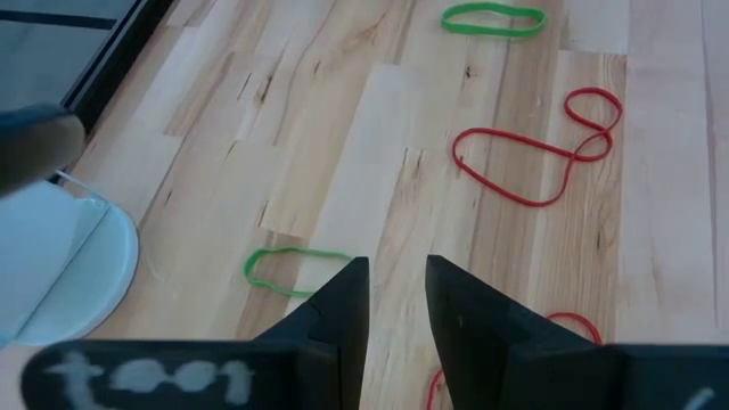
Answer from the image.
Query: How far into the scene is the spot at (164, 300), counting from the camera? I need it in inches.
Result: 9 inches.
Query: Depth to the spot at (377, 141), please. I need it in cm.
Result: 26 centimeters.
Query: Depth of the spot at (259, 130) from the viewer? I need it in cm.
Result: 28 centimeters.
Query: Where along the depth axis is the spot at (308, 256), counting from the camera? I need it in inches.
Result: 9 inches.
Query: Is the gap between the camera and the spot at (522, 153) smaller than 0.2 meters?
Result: No.
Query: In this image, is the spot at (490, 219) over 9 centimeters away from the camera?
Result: Yes.
